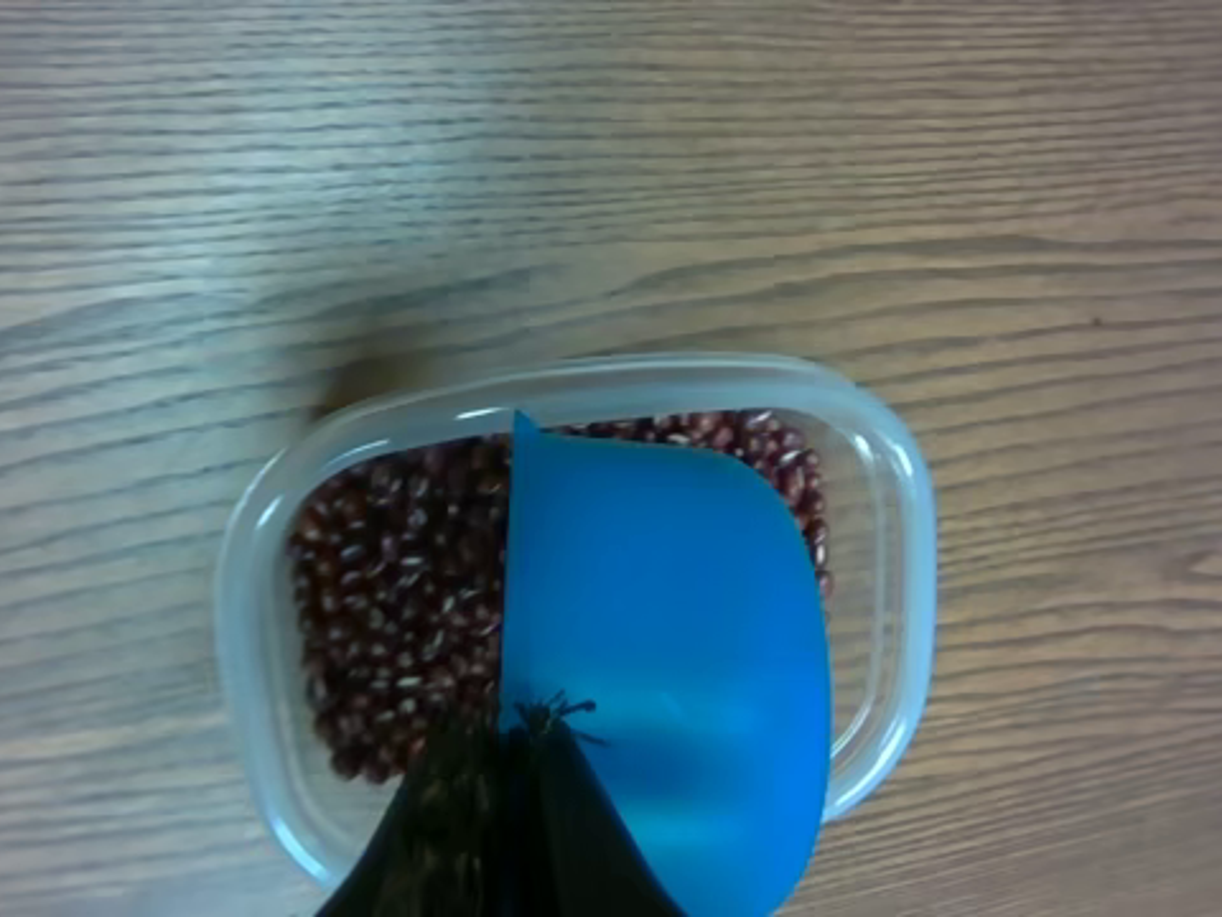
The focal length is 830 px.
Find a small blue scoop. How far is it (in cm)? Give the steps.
Position in the image: (663, 594)
Opposite edges: (505, 661), (828, 676)
Span in pixels = √((828 − 505)² + (676 − 661)²) = 323 px
Real span ≈ 4.5 cm
Distance from the camera = focal length × real span / span in pixels = 830 × 4.5 / 323 = 11.6 cm
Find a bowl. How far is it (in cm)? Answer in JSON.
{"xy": [322, 813], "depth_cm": 17.7}
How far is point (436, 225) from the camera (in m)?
0.225
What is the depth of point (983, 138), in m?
0.253
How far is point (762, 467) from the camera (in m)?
0.212
